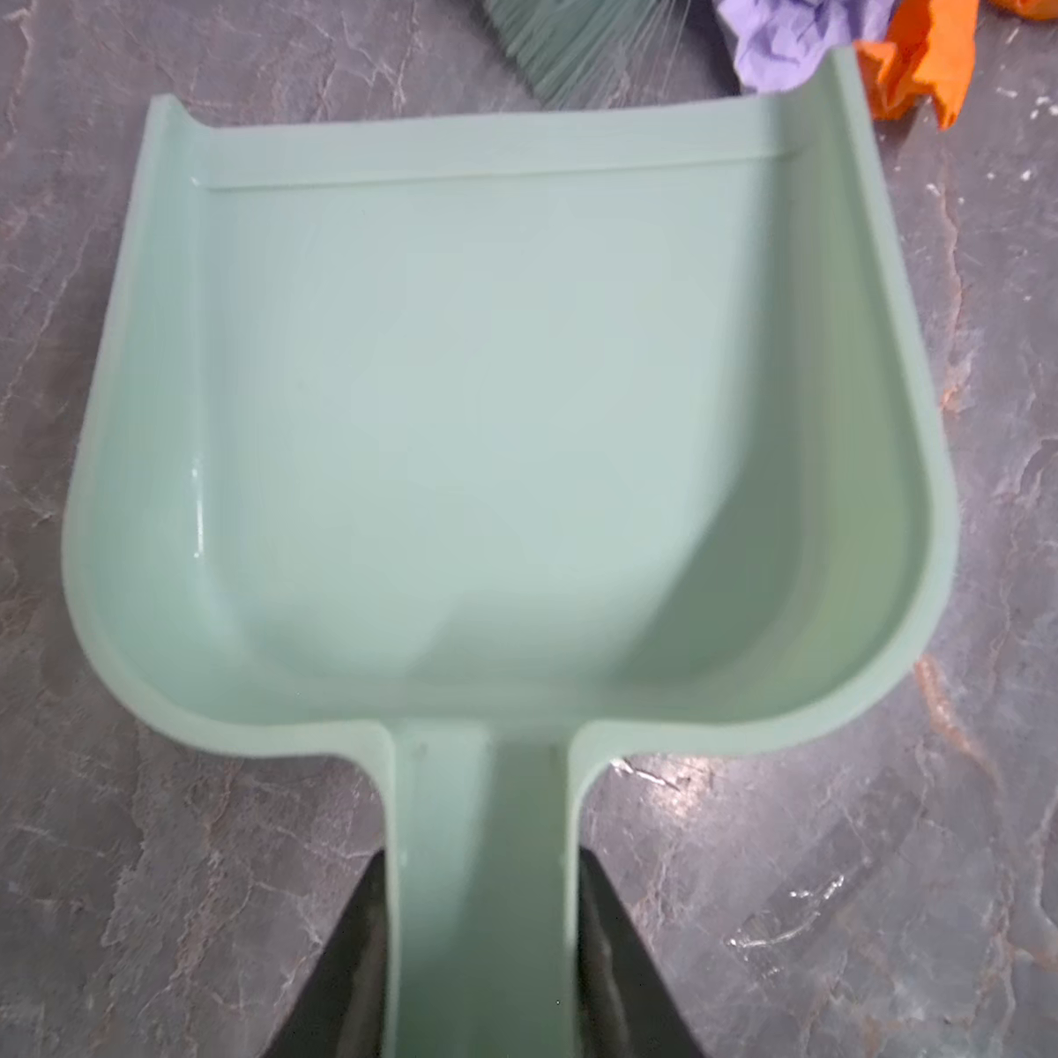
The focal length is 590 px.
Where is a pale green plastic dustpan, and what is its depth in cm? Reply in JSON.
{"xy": [512, 504], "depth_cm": 12.0}
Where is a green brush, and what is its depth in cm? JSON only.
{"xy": [565, 38], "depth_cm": 19.9}
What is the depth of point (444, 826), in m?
0.081
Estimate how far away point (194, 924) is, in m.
0.169
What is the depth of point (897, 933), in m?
0.179
